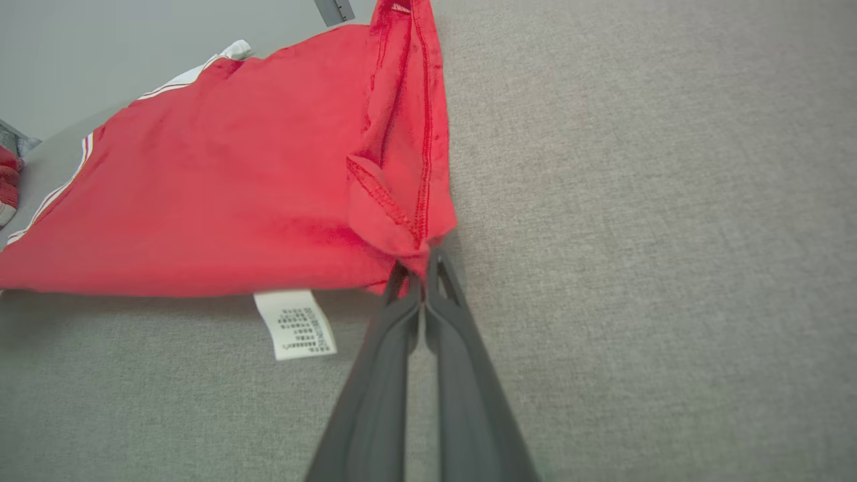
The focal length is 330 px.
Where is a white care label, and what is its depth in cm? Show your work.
Position in the image: (296, 324)
Edge pixels: (284, 291), (308, 356)
Apparent size = sqrt((308 - 284)^2 + (356 - 291)^2) = 69 px
Actual size: about 3.0 cm
Distance from the camera = focal length * actual size / apparent size = 330 * 3.0 / 69 = 14.3 cm
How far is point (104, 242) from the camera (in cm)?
22.7
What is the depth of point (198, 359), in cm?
18.1
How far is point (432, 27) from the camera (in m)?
0.26
